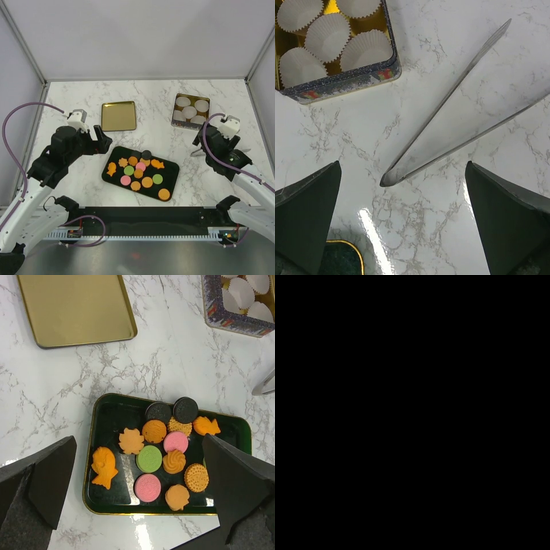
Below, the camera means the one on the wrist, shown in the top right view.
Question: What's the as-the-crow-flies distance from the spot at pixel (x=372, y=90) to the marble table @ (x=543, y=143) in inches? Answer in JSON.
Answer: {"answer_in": 10}

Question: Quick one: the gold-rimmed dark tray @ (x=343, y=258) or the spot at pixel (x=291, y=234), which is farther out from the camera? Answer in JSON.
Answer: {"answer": "gold-rimmed dark tray @ (x=343, y=258)"}

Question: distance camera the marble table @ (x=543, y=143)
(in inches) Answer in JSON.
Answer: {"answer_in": 12}

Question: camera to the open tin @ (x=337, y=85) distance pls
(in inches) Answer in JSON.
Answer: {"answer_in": 12}

